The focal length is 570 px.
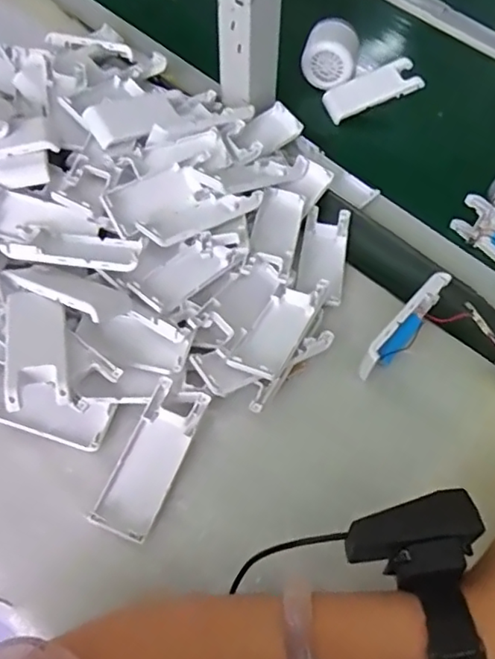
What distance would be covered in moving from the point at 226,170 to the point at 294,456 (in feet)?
0.851

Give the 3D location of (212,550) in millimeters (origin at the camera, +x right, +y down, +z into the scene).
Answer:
(-23, 148, 379)

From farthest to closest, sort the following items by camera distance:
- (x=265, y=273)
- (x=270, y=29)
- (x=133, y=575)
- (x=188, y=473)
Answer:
(x=270, y=29) → (x=265, y=273) → (x=188, y=473) → (x=133, y=575)

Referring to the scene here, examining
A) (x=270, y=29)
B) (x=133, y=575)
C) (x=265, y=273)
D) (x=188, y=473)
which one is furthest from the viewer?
(x=270, y=29)

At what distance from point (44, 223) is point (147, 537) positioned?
0.260 meters

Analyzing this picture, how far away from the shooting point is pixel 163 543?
37.0 cm

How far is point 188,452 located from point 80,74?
1.216 feet

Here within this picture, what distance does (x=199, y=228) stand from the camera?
1.513 feet

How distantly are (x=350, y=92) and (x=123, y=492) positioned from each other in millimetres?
481

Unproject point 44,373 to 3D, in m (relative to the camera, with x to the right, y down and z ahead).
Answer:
(-0.131, 0.029, 0.375)

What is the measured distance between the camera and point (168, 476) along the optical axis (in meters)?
0.387

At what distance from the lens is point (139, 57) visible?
0.603 m

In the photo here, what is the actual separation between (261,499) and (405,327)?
0.168 meters

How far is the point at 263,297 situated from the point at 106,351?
4.96 inches

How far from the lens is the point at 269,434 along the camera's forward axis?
418 millimetres

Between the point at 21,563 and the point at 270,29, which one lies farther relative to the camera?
the point at 270,29

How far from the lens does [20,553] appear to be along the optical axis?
365mm

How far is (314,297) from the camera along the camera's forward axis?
44.2 cm

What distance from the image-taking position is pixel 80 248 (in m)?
0.458

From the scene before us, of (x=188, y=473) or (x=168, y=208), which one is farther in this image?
(x=168, y=208)

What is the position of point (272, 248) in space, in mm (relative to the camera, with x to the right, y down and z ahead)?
(21, -66, 459)

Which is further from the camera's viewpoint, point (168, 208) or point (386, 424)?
point (168, 208)

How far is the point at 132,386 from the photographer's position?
1.380 ft
